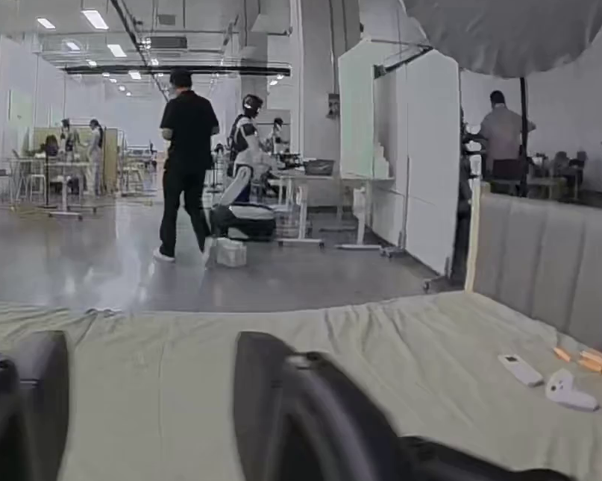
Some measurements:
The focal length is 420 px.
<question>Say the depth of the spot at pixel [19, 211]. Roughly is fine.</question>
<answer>5.1 m</answer>
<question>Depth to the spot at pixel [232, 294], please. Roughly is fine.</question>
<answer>2.9 m</answer>
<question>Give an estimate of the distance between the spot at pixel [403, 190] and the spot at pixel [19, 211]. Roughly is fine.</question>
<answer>5.0 m</answer>
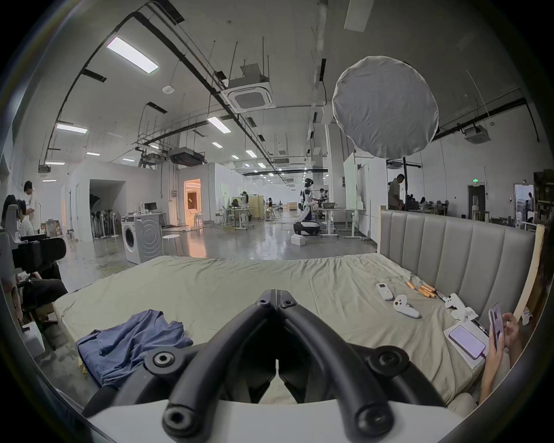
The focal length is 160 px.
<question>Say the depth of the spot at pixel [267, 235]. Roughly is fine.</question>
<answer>4.6 m</answer>
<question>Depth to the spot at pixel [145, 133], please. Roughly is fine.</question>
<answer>5.2 m</answer>
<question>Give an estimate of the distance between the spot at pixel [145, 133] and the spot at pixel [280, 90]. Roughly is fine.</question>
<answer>6.3 m</answer>
